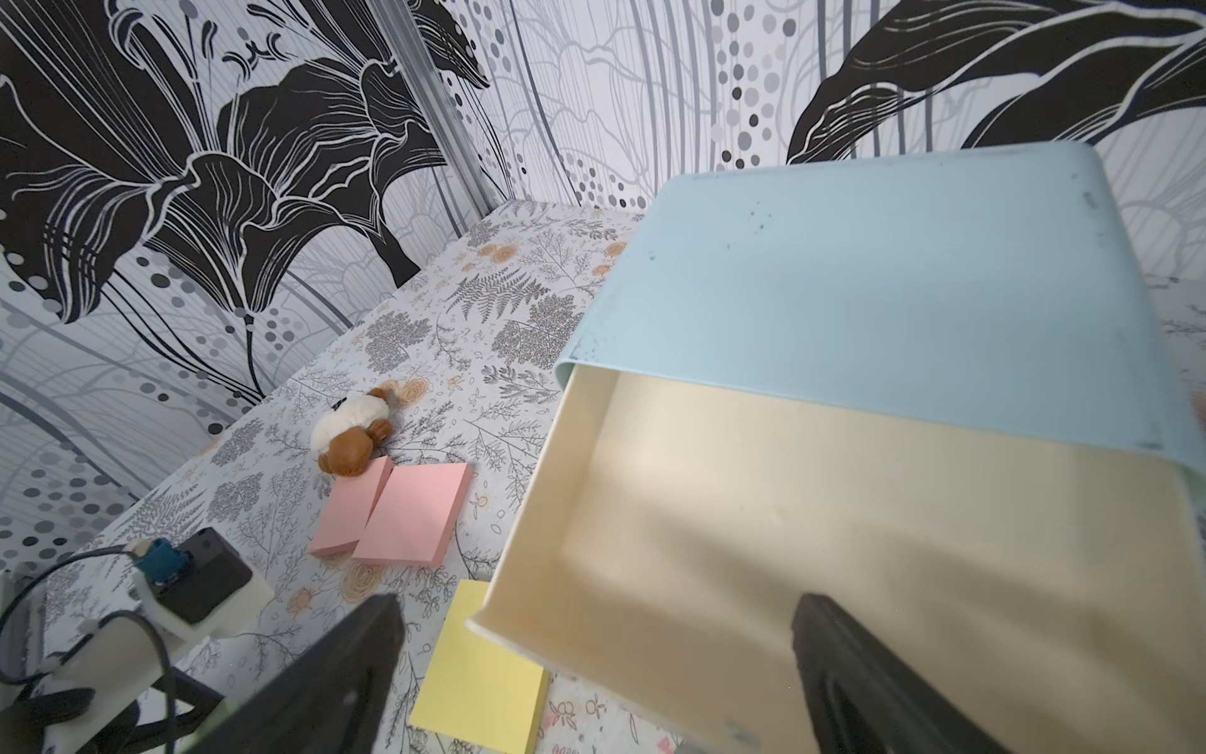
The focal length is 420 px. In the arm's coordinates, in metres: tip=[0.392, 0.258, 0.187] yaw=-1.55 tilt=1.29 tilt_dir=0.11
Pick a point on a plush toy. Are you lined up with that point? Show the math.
Plush toy: pixel (345, 435)
Going straight down, the gripper lands at: (606, 627)
Offset right in the image ≈ -0.285 m
Offset up in the image ≈ 0.213 m
Image right, in the arm's axes = (cos(yaw), sin(yaw)) = (cos(-1.55), sin(-1.55)) = (0.021, -1.000)
Image up, in the arm's axes = (-sin(yaw), cos(yaw)) = (1.000, 0.021)
Move = offset right × image right + offset up × image up = -0.285 × (0.021, -1.000) + 0.213 × (1.000, 0.021) = (0.207, 0.289) m
New position = tip + move = (0.392, 0.258) + (0.207, 0.289) = (0.599, 0.547) m
Distance to move = √(0.207² + 0.289²) = 0.355 m
Lined up (within 0.02 m)? 0.355 ≥ 0.02, so no
